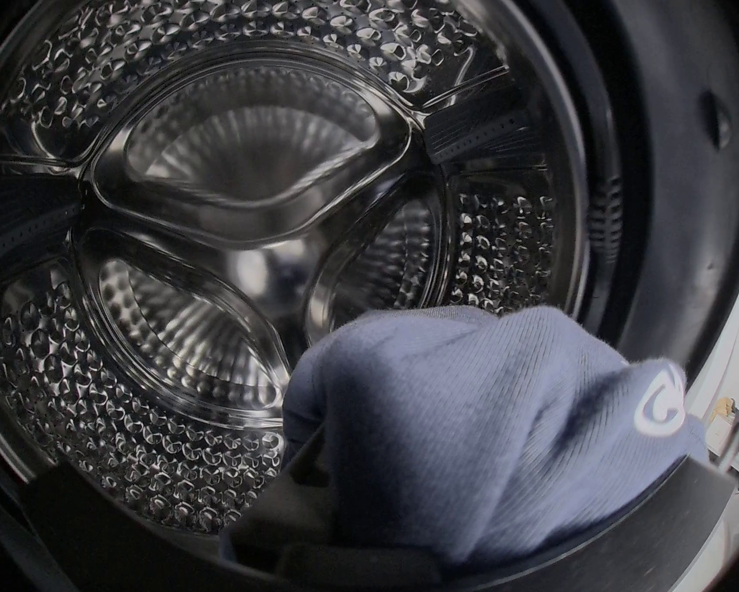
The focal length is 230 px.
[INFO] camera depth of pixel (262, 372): 264 millimeters
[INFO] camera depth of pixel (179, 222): 179 millimeters
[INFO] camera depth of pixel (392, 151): 248 millimeters
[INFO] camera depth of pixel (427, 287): 347 millimeters
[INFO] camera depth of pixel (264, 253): 215 millimeters
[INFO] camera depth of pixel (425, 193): 289 millimeters
